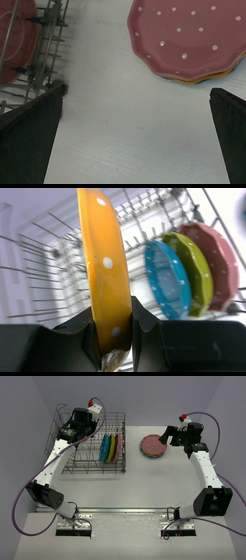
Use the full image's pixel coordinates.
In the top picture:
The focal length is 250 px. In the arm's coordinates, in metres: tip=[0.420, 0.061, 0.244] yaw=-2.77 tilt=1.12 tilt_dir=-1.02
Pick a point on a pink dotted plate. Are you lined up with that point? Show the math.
Pink dotted plate: at (197, 13)
Where the gripper would land if it went straight down: (193, 108)
Offset right in the image ≈ 0.021 m
Offset up in the image ≈ 0.129 m
Image right, in the arm's axes = (cos(yaw), sin(yaw)) = (cos(-2.77), sin(-2.77)) = (-0.932, -0.363)
Image up, in the arm's axes = (-sin(yaw), cos(yaw)) = (0.363, -0.932)
Move = offset right × image right + offset up × image up = 0.021 × (-0.932, -0.363) + 0.129 × (0.363, -0.932) = (0.027, -0.128) m
Target = tip + move = (0.420, 0.061) + (0.027, -0.128) = (0.447, -0.067) m
Length of the move = √(0.027² + (-0.128)²) = 0.131 m
Lined up (within 0.02 m)? 0.131 ≥ 0.02, so no
